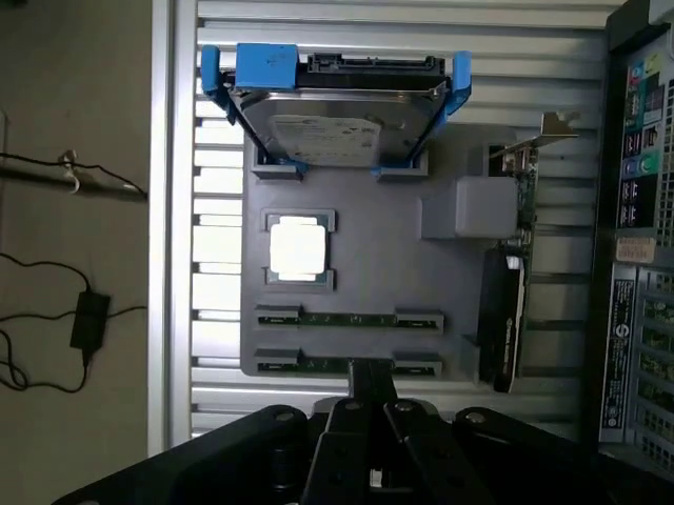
How far is the ram at column 317, row 364 to point column 286, row 266? Roughly 8.1 centimeters
Could you check which is nearer to the camera, point column 92, row 334 or the ram at column 317, row 364? The ram at column 317, row 364
Which is closer: point column 78, row 54, point column 286, row 266? Point column 286, row 266
Estimate how far from the lens point column 195, row 160 is. Roughly 34.0 centimeters
